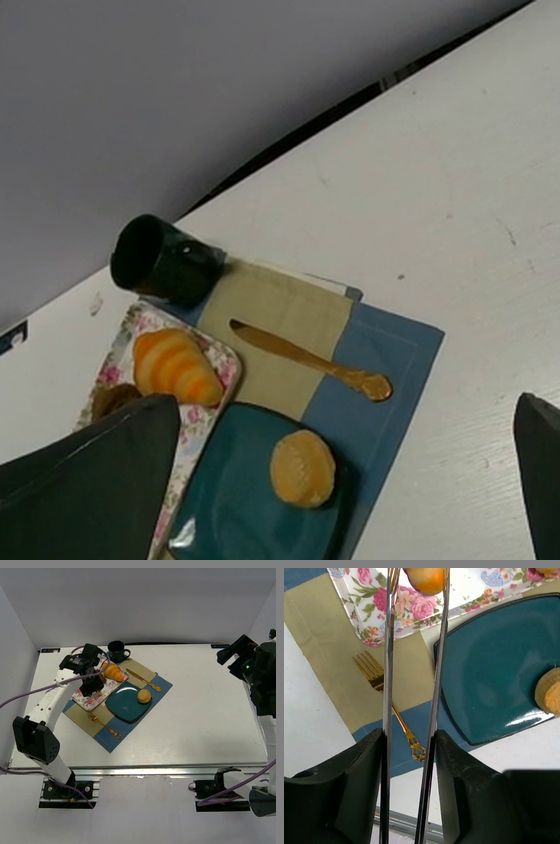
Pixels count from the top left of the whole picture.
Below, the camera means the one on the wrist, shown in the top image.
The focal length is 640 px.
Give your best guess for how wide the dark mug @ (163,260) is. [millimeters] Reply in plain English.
The span of the dark mug @ (163,260) from edge to edge is 84 millimeters.
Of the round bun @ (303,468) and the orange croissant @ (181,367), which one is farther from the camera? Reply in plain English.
When the orange croissant @ (181,367) and the round bun @ (303,468) are compared by camera distance, the farther is the orange croissant.
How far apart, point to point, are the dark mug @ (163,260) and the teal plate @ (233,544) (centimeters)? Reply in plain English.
The straight-line distance between the dark mug @ (163,260) and the teal plate @ (233,544) is 30.5 centimeters.
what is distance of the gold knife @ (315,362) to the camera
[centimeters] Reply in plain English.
The gold knife @ (315,362) lies at roughly 64.3 centimeters from the camera.
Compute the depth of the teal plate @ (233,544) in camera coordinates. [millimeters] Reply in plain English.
The teal plate @ (233,544) sits 622 millimeters from the camera.
